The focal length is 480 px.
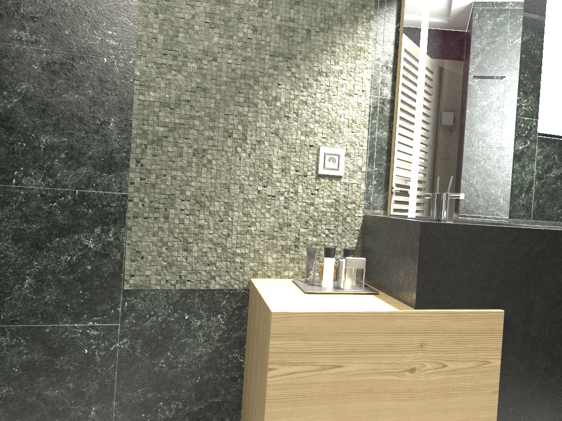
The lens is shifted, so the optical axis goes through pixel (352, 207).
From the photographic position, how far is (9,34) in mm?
1860

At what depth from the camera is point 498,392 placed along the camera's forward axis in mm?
1844

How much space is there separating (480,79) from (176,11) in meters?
1.48

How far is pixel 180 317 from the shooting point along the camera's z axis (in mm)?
2084

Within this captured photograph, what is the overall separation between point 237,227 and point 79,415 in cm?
99

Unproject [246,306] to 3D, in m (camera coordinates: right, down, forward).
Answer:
(-0.48, 0.45, 2.17)

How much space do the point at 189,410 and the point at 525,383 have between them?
4.70 feet

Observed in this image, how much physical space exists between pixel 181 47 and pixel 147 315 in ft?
3.78

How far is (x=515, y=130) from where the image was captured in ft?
8.50

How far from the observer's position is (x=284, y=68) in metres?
2.19

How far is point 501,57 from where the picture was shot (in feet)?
8.20

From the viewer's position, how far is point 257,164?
2.16 metres

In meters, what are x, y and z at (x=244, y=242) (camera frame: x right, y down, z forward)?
(-0.49, 0.16, 2.16)

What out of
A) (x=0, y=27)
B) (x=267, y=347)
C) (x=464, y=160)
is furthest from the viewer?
(x=464, y=160)

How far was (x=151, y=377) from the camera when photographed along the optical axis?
2.05 meters

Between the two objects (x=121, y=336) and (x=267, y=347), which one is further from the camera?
(x=121, y=336)

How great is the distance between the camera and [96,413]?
6.53 ft

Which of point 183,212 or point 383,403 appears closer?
point 383,403

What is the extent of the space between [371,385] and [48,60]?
1.77 metres

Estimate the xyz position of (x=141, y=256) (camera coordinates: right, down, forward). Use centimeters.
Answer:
(-90, 21, 203)

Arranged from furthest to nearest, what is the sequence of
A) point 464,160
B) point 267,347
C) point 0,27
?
point 464,160 > point 0,27 > point 267,347

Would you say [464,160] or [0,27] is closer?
[0,27]

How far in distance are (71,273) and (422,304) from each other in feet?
4.64
